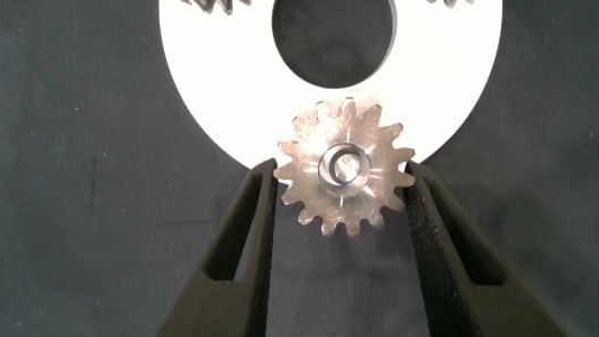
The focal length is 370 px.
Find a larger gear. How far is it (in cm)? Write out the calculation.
Location: (343, 172)
Opposite edges: (275, 170), (398, 165)
Size in pixels = sqrt((398 - 275)**2 + (170 - 165)**2) = 123 px
Actual size ~ 3.6 cm
Depth = focal length * actual size / size in pixels = 370 * 3.6 / 123 = 10.8 cm
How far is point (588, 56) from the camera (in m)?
0.166
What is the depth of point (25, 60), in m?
0.150
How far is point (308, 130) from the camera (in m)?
0.108
